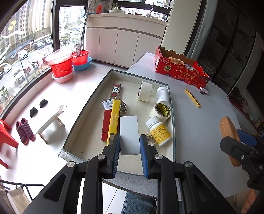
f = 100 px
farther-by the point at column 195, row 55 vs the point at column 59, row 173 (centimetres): 68.8
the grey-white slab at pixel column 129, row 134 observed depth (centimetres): 12.2
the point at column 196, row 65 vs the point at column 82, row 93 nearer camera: point at column 196, row 65
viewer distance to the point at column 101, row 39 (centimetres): 115.0
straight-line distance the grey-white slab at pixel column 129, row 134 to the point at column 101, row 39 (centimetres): 154.2
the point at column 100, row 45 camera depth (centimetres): 122.2
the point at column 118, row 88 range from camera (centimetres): 29.3
